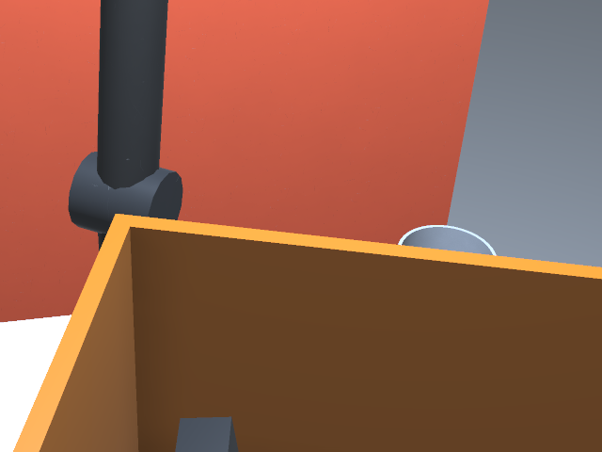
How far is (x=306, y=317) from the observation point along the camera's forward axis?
2.191 feet

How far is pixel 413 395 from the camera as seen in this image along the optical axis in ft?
2.296

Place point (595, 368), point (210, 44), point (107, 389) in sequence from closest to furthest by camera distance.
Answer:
1. point (107, 389)
2. point (595, 368)
3. point (210, 44)

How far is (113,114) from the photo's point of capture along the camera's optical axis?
72.5cm

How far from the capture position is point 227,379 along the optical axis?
708 mm

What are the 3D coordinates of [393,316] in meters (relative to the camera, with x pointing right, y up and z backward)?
(0.061, -0.060, -0.660)

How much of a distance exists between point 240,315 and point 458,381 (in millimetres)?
157

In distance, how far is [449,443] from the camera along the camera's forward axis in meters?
0.724

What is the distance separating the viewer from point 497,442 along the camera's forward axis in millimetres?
718

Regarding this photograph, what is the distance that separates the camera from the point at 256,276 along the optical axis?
651mm

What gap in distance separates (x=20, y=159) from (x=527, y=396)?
62.2 cm

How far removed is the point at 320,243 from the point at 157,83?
18.4cm

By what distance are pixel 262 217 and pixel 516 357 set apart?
56.5 centimetres

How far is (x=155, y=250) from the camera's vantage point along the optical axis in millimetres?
647

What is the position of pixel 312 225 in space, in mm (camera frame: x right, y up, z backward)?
(14, 1, -1220)

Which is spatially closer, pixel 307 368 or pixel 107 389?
pixel 107 389

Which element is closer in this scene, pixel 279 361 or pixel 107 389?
pixel 107 389

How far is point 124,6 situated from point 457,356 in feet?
1.077

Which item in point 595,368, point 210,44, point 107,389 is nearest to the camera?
point 107,389

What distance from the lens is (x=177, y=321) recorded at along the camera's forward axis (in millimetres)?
680

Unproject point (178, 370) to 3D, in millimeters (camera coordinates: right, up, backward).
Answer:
(-87, -102, -707)

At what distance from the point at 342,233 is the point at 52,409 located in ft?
2.484
